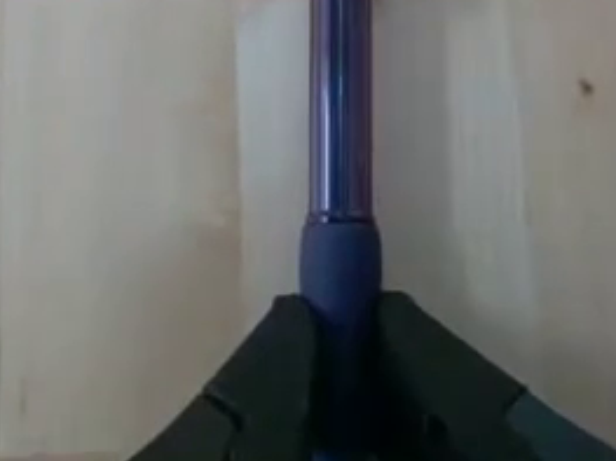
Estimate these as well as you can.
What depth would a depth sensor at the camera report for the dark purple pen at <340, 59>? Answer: 98 millimetres
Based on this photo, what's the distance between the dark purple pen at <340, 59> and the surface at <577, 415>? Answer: 61 millimetres
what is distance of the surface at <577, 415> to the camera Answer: 111 millimetres
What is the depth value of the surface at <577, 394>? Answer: 111 millimetres
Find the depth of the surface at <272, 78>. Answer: 106 millimetres
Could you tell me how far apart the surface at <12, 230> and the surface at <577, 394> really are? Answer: 84 millimetres
